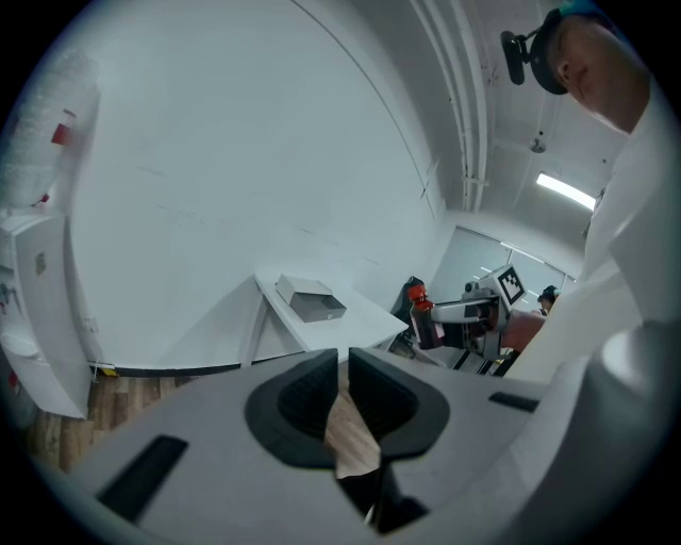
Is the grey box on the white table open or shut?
Open.
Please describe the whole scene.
This is a wide fisheye view of a white-walled room with a wooden-looking floor, seen from just behind a gripper with black fingers. A person wearing a head-mounted device leans in on the right, and another gripper device with a black-and-white marker is near a dark container with a red top. A white table against the wall holds a grey box.
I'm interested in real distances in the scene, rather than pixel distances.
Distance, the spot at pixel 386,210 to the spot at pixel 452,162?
2.20 metres
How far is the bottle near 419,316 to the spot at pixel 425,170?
1.98 metres
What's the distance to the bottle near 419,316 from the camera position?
0.23 metres
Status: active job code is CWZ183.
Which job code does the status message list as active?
The active job code is CWZ183.
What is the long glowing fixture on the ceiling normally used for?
It is used to light up the room.
